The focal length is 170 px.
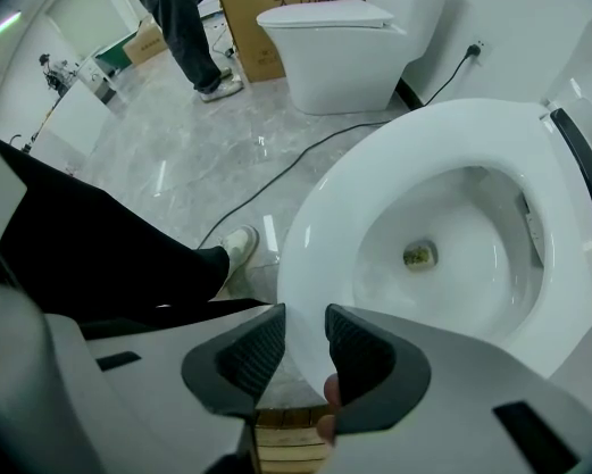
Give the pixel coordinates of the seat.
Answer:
(327, 219)

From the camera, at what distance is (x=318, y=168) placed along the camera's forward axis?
600mm

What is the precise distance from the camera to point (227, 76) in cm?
80.2

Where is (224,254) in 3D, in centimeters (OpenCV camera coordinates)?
(-20.8, 5.1, 48.3)

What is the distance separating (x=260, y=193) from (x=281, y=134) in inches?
11.19

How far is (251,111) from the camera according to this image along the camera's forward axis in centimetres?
70.0

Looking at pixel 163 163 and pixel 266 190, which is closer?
pixel 266 190

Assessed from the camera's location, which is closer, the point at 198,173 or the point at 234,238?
the point at 234,238

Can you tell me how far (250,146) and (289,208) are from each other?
33.8 centimetres

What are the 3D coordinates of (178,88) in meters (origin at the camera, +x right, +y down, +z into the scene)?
(-0.883, -1.061, 0.857)

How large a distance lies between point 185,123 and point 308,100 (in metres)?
0.687

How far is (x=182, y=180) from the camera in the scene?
666 mm

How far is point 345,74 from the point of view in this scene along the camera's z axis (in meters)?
0.445

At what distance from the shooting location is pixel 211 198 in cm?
62.9

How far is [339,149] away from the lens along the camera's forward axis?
607mm

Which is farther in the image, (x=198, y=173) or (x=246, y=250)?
(x=198, y=173)

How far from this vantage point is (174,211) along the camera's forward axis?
64.3cm

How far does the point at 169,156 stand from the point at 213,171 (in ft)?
1.058
